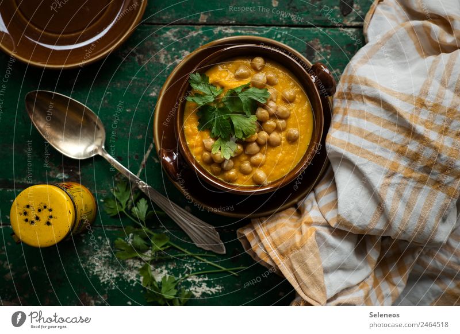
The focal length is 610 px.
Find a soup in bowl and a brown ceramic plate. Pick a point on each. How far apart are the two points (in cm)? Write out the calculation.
Soup in bowl: pixel (249, 119), depth ≈ 47.5 cm
Brown ceramic plate: pixel (191, 177), depth ≈ 50.3 cm
Difference in the image plane ≈ 6.6 cm
Depth difference = 50.3 - 47.5 = 2.8 cm
Total distance = √(difference in the image plane² + depth difference²) = √(6.6² + 2.8²) = 7.2 cm
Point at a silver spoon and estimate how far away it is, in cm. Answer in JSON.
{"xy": [89, 144], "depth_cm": 52.5}
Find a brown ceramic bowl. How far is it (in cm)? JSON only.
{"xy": [309, 86], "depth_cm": 47.7}
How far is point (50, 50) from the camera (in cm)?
52.6
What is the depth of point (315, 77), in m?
0.484
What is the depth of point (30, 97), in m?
0.521
